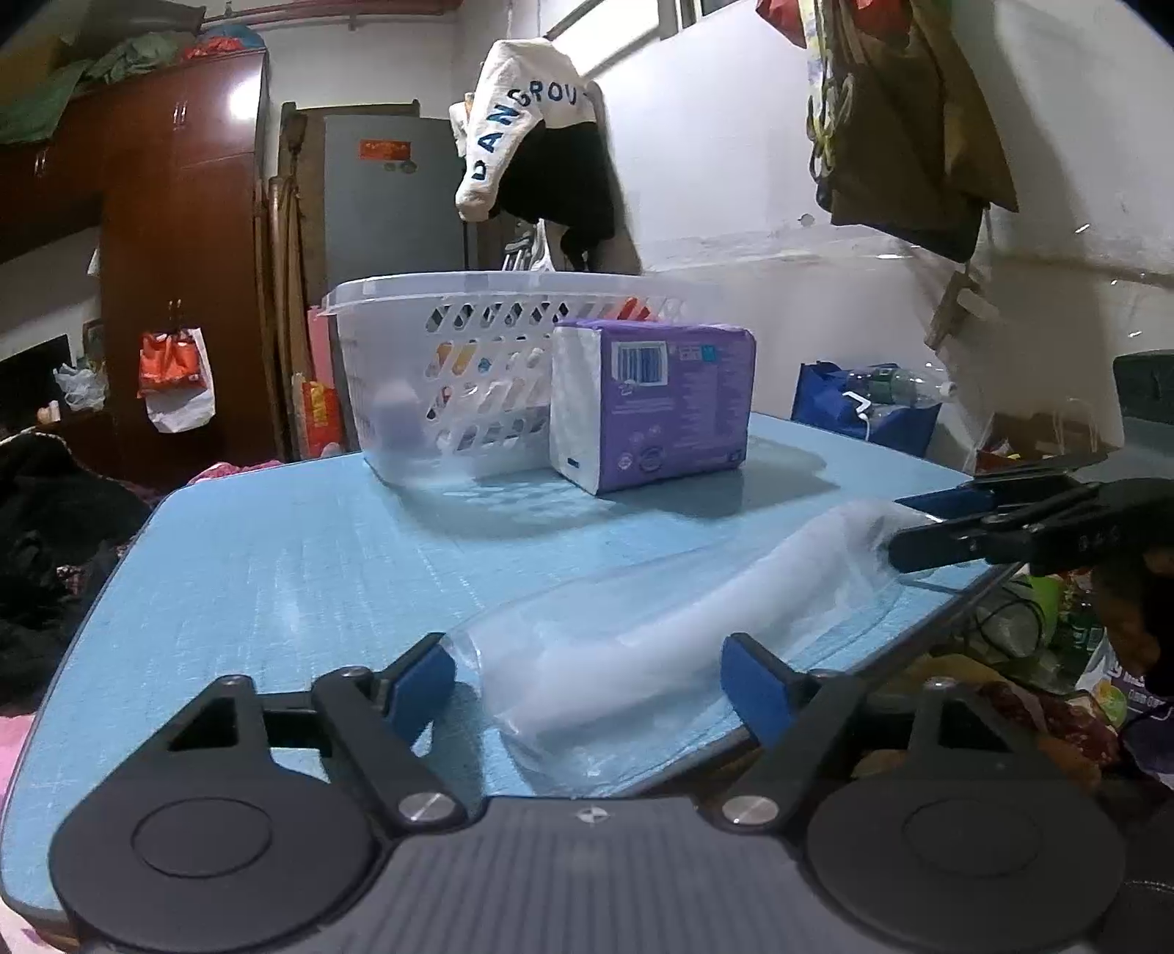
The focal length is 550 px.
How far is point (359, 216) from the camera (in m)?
2.215
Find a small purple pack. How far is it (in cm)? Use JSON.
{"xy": [650, 402], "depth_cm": 30.7}
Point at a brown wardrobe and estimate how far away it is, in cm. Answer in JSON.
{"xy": [193, 243], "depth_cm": 163.5}
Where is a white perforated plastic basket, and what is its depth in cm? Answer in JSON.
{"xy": [446, 356], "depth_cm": 30.5}
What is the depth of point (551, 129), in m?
1.244
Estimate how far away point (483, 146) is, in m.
1.129
